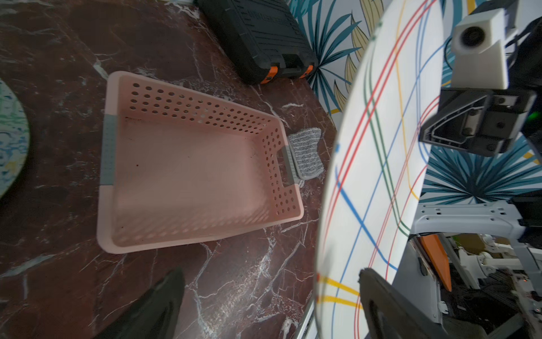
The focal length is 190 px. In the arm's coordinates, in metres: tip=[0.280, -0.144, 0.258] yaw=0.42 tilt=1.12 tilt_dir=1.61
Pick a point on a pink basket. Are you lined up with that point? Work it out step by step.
Pink basket: at (187, 175)
Where the gripper would land, going straight down: (163, 282)
Gap right in the image ~ -0.003 m
Gap up in the image ~ 0.153 m
Image right, in the arm's axes = (cos(yaw), sin(yaw)) = (cos(0.42), sin(0.42)) = (0.913, 0.408)
Image up, in the arm's axes = (-sin(yaw), cos(yaw)) = (-0.408, 0.913)
Move = gap right * image right + gap up * image up = -0.003 * (0.913, 0.408) + 0.153 * (-0.408, 0.913) = (-0.065, 0.138) m
Target = tip + move = (0.280, -0.144) + (-0.065, 0.138) = (0.215, -0.006) m
Distance to move = sqrt((-0.065)**2 + 0.138**2) = 0.153 m
Lined up (within 0.02 m)? 0.153 >= 0.02, so no
